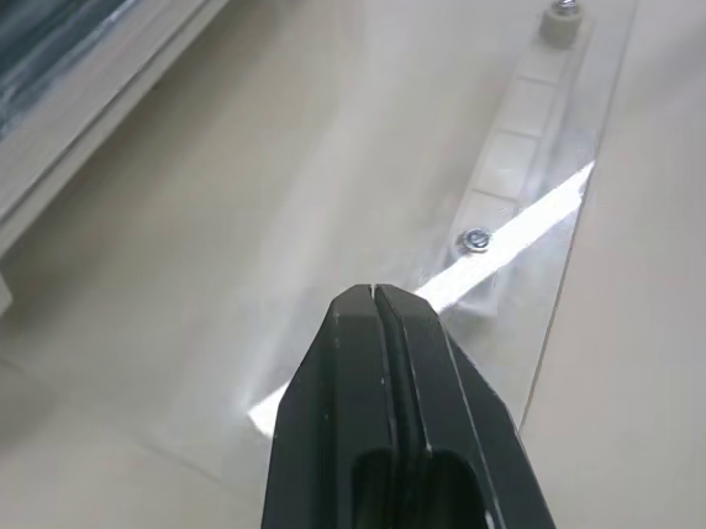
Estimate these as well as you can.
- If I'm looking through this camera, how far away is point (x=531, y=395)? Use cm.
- 11 cm
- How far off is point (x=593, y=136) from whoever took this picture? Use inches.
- 6 in
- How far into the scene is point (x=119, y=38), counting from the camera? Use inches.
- 5 in
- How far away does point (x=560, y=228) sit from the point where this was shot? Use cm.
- 14 cm
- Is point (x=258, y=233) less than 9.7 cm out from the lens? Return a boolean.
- false
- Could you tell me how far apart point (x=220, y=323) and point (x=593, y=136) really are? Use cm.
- 13 cm
